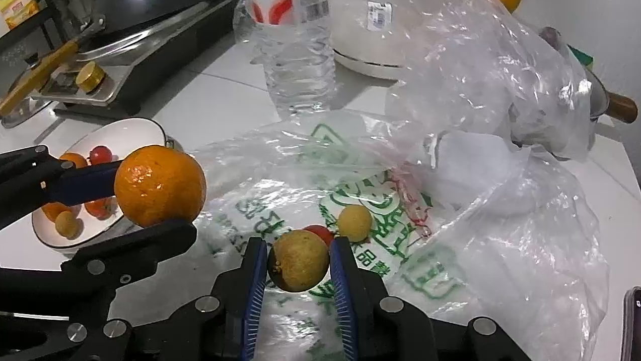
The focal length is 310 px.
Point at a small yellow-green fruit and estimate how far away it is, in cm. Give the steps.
Pixel: (298, 260)
Opposite edges: (298, 230), (298, 292)
Size in the image = 292 - 230 = 62 px
Actual size ~ 2.5 cm
Distance = focal length * actual size / size in the image = 310 * 2.5 / 62 = 12.5 cm
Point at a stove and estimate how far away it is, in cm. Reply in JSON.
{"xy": [150, 64], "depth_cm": 37.1}
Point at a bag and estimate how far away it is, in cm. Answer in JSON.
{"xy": [453, 263], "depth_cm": 18.4}
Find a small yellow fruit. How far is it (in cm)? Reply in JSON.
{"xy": [353, 223], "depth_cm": 20.8}
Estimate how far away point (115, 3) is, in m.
0.403
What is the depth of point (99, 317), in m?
0.081
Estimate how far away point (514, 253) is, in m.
0.171
